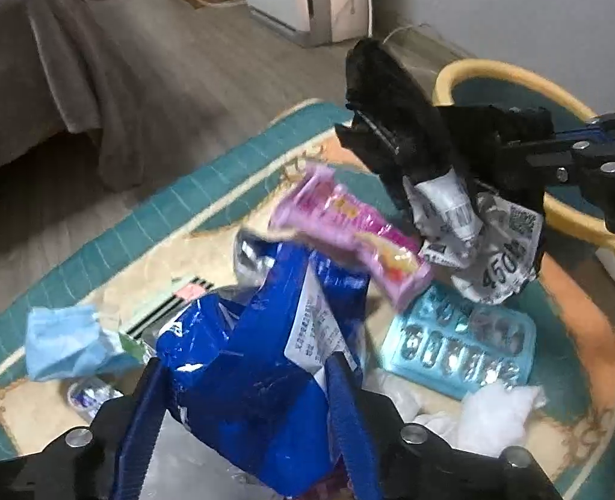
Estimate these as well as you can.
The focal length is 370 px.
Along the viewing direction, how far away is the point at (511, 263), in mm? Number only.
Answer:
155
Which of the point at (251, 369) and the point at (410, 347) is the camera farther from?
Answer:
point at (410, 347)
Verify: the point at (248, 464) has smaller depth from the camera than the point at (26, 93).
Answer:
Yep
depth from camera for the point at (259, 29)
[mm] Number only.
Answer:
1008
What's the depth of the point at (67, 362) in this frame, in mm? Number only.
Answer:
180
